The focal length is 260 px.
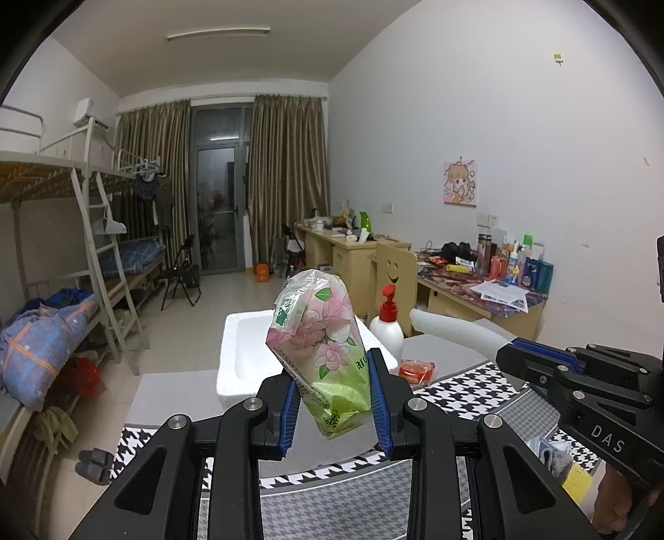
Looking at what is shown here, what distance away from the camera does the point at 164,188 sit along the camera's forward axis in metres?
2.621

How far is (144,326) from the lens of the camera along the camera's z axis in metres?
2.029

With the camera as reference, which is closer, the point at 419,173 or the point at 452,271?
the point at 452,271

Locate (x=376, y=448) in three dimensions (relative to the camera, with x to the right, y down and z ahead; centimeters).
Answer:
(6.0, 22.6, 31.0)

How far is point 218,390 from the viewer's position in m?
0.200

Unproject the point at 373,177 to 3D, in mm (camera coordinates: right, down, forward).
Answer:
(415, -1173, 2505)

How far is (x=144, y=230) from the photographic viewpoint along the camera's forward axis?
9.475 ft

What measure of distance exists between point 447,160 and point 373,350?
1.853 m

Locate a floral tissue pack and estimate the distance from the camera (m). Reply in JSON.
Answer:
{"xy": [322, 353], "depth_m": 0.102}

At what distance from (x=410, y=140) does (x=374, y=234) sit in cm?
102.2

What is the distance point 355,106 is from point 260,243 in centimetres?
232.9

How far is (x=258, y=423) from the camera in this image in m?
0.073

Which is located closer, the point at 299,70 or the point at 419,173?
the point at 419,173

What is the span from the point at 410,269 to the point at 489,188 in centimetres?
76.6

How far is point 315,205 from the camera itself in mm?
3735

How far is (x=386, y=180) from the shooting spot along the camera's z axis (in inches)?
89.47

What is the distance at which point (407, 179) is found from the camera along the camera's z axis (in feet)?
6.480
